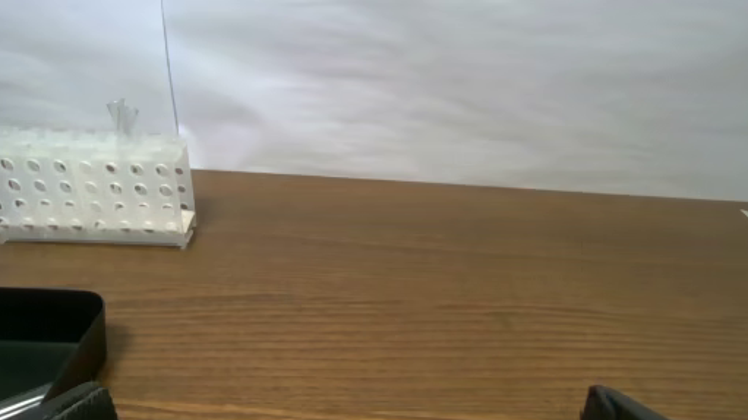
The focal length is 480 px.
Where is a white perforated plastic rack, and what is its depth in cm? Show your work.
Position in the image: (73, 185)
Edge pixels: (78, 241), (81, 132)
Size in pixels = sqrt((81 - 78)^2 + (241 - 132)^2) = 109 px
True size ≈ 10.2 cm
Depth = focal length * true size / size in pixels = 480 * 10.2 / 109 = 44.9 cm
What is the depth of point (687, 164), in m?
0.616
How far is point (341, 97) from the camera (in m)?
0.576
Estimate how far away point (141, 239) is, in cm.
46.3
